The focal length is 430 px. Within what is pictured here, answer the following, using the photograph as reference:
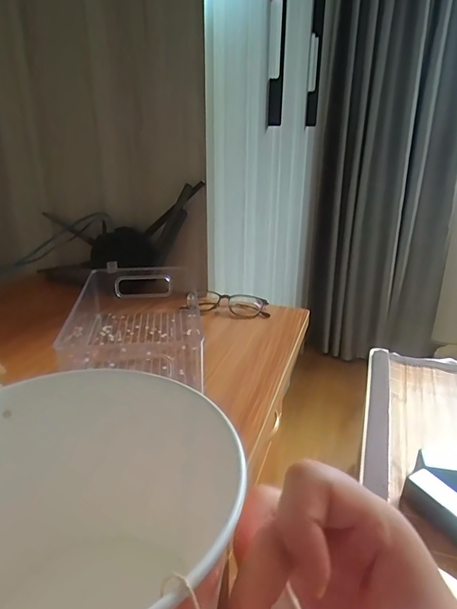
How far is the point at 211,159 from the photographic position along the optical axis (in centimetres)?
69.1

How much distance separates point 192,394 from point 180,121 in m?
0.506

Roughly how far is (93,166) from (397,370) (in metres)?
0.893

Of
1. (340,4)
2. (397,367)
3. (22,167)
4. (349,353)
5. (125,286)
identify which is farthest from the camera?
(349,353)

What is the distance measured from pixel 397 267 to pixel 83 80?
6.170 ft

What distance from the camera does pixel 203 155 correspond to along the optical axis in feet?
2.162

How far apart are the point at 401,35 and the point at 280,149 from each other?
708mm

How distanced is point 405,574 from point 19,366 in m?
0.583

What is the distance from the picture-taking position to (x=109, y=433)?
10.90 inches

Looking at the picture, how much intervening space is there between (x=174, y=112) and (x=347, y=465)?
1.241 m

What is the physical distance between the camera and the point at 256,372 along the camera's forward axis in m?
0.530

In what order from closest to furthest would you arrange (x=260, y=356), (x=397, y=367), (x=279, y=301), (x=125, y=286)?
1. (x=260, y=356)
2. (x=125, y=286)
3. (x=397, y=367)
4. (x=279, y=301)

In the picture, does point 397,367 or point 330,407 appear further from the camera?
point 330,407

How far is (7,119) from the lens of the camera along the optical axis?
73.9 centimetres

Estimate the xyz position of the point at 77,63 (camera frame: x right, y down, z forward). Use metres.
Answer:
(-0.238, -0.378, 0.675)

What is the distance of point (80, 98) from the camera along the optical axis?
69.6cm

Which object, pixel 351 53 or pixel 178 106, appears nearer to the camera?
pixel 178 106

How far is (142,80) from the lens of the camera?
631mm

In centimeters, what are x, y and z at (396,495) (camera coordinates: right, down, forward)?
(30.5, 34.6, 78.1)

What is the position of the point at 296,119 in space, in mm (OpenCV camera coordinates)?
(190, -517, 1198)

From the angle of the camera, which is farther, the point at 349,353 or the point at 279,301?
the point at 349,353

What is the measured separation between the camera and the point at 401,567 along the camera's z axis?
0.167 m

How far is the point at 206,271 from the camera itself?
0.737 m
